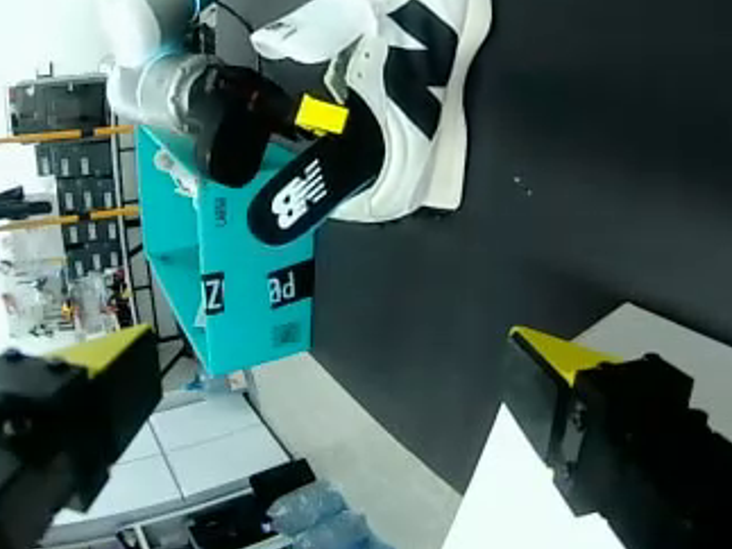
please estimate depth for the white shoe at (x=418, y=57)
Answer in a sentence.
Answer: The distance between the lens and the white shoe at (x=418, y=57) is 12.6 inches.
The spot at (x=495, y=538) is it farther from camera than the spot at (x=409, y=438)? Answer yes or no.
Answer: No
Could you estimate how far the spot at (x=279, y=250) is from the camera? Answer in a sentence.
Answer: From the viewpoint of this photo, the spot at (x=279, y=250) is 23.7 inches away.
Next: the teal shoebox at (x=245, y=305) or the spot at (x=551, y=64), which is closer to the camera? Answer in a sentence.
Answer: Out of the teal shoebox at (x=245, y=305) and the spot at (x=551, y=64), closest to the camera is the spot at (x=551, y=64).
